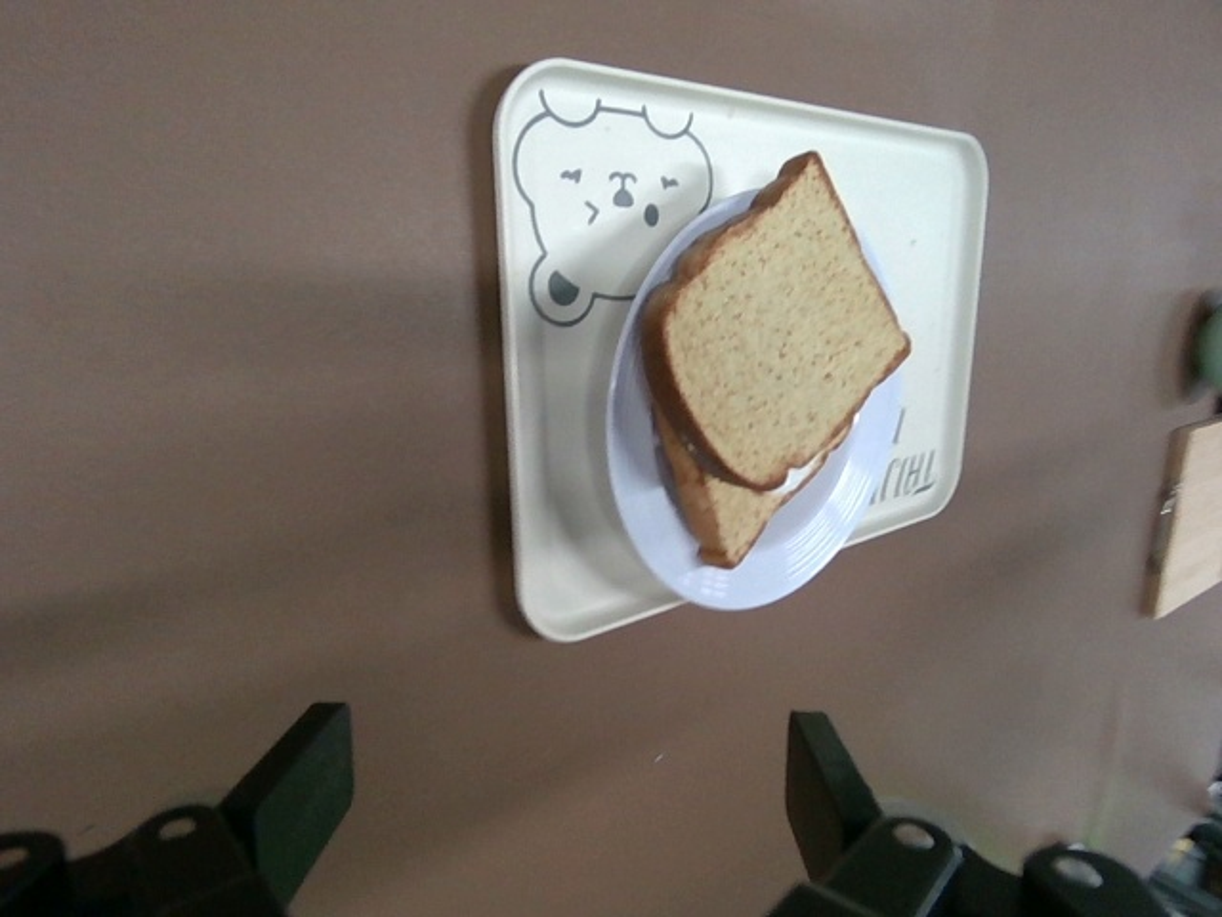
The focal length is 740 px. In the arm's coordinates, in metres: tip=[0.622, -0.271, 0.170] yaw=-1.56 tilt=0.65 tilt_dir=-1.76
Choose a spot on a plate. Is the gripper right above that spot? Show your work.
Plate: at (812, 526)
Where the gripper would land: (334, 550)
Gap right in the image ≈ 0.271 m
Gap up in the image ≈ -0.035 m (measured parallel to the ground, though from here the point appears above the landing spot)
Image right, in the arm's axes = (cos(yaw), sin(yaw)) = (cos(-1.56), sin(-1.56)) = (0.011, -1.000)
Image up, in the arm's axes = (-sin(yaw), cos(yaw)) = (1.000, 0.011)
Move = gap right × image right + gap up × image up = 0.271 × (0.011, -1.000) + (-0.035) × (1.000, 0.011) = (-0.032, -0.271) m
Goal = tip + move = (0.622, -0.271) + (-0.032, -0.271) = (0.590, -0.542) m
Length of the move = √((-0.032)² + (-0.271)²) = 0.273 m
Lined up (within 0.02 m)? 0.273 ≥ 0.02, so no
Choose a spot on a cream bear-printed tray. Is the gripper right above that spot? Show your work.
Cream bear-printed tray: at (608, 157)
Where the gripper would land: (334, 550)
Gap right in the image ≈ 0.139 m
Gap up in the image ≈ 0.166 m
Image right, in the arm's axes = (cos(yaw), sin(yaw)) = (cos(-1.56), sin(-1.56)) = (0.011, -1.000)
Image up, in the arm's axes = (-sin(yaw), cos(yaw)) = (1.000, 0.011)
Move = gap right × image right + gap up × image up = 0.139 × (0.011, -1.000) + 0.166 × (1.000, 0.011) = (0.168, -0.137) m
Goal = tip + move = (0.622, -0.271) + (0.168, -0.137) = (0.790, -0.408) m
Length of the move = √(0.168² + (-0.137)²) = 0.217 m
Lined up (within 0.02 m)? 0.217 ≥ 0.02, so no
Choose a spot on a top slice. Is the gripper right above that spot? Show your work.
Top slice: at (770, 335)
Where the gripper would land: (334, 550)
Gap right in the image ≈ 0.179 m
Gap up in the image ≈ 0.082 m
Image right, in the arm's axes = (cos(yaw), sin(yaw)) = (cos(-1.56), sin(-1.56)) = (0.011, -1.000)
Image up, in the arm's axes = (-sin(yaw), cos(yaw)) = (1.000, 0.011)
Move = gap right × image right + gap up × image up = 0.179 × (0.011, -1.000) + 0.082 × (1.000, 0.011) = (0.084, -0.178) m
Goal = tip + move = (0.622, -0.271) + (0.084, -0.178) = (0.706, -0.449) m
Length of the move = √(0.084² + (-0.178)²) = 0.197 m
Lined up (within 0.02 m)? 0.197 ≥ 0.02, so no
